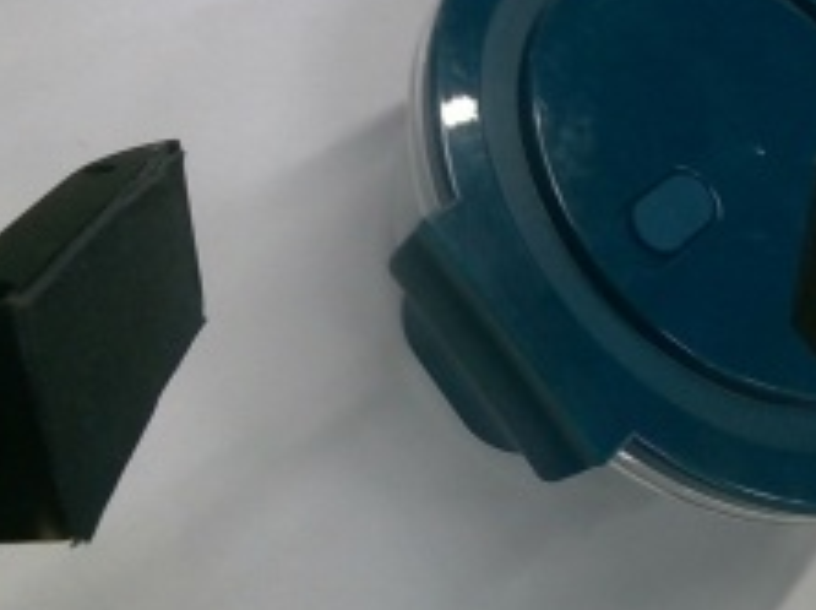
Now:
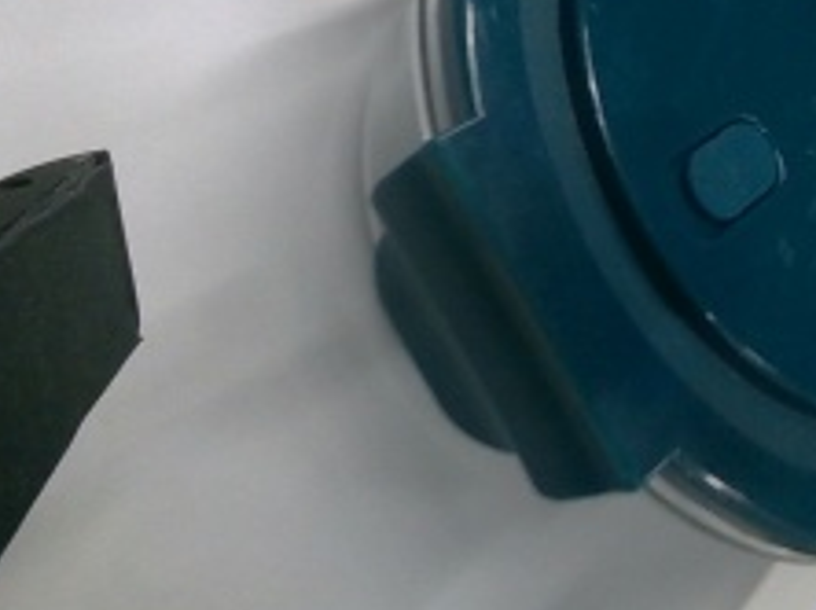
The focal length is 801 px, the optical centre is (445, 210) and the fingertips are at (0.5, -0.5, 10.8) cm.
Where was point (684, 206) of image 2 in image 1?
[631, 245]
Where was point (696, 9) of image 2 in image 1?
[634, 86]
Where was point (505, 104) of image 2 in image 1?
[476, 184]
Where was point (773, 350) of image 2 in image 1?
[720, 351]
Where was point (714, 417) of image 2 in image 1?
[672, 406]
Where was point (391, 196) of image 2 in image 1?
[402, 265]
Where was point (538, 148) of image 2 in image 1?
[504, 214]
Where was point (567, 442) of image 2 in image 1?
[551, 433]
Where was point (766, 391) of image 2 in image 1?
[717, 383]
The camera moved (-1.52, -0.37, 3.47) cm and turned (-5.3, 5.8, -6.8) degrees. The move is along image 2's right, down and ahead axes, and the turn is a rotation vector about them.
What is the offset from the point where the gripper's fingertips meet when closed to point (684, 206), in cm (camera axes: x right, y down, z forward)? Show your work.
Same point in image 1: (631, 245)
Lens distortion: small
Corrected for the turn = (631, 245) rotated by (5.3, -5.8, 6.8) degrees = (546, 188)
Disparity in x = 546 - 684 = -138 px
Pixels from centre = 546 - 445 = 101 px
Depth = (focal length · move right - pixels from centre · move ahead) / disparity = (801 · (-1.52) - 101 · 3.47) / (-138) = (-1217.52 - 350.47) / (-138) = -1567.99 / (-138) = 11.4 cm
Right of the camera = (x - centre x) · depth / focal length = (684 - 445) · 11.4 / 801 = 3.4 cm
Down from the camera = (y - centre y) · depth / focal length = (206 - 210) · 11.4 / 801 = -0.1 cm
Offset = (right, down, depth) - fingertips = (3.4, -0.1, 11.4) - (0.5, -0.5, 10.8) = (2.9, 0.4, 0.6) cm
Is that point where the fingertips would close? maybe
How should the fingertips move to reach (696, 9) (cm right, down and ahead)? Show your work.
Same point in image 1: (634, 86)
Lens distortion: small
Corrected for the turn = (634, 86) rotated by (5.3, -5.8, 6.8) degrees = (570, 31)
Disparity in x = 570 - 696 = -126 px
Pixels from centre = 570 - 445 = 125 px
Depth = (focal length · move right - pixels from centre · move ahead) / disparity = (801 · (-1.52) - 125 · 3.47) / (-126) = (-1217.52 - 433.75) / (-126) = -1651.27 / (-126) = 13.1 cm
Right of the camera = (x - centre x) · depth / focal length = (696 - 445) · 13.1 / 801 = 4.1 cm
Down from the camera = (y - centre y) · depth / focal length = (9 - 210) · 13.1 / 801 = -3.3 cm
Offset = (right, down, depth) - fingertips = (4.1, -3.3, 13.1) - (0.5, -0.5, 10.8) = (3.6, -2.8, 2.3) cm
Is that point where the fingertips would close? no
